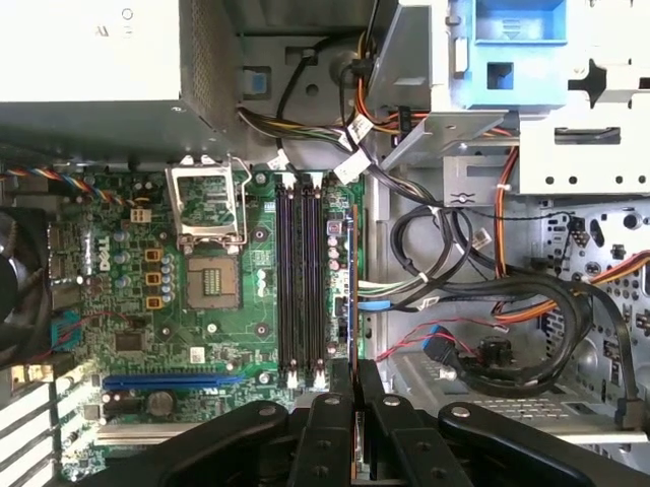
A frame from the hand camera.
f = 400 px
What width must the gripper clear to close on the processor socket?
40 millimetres
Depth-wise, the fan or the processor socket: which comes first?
the fan
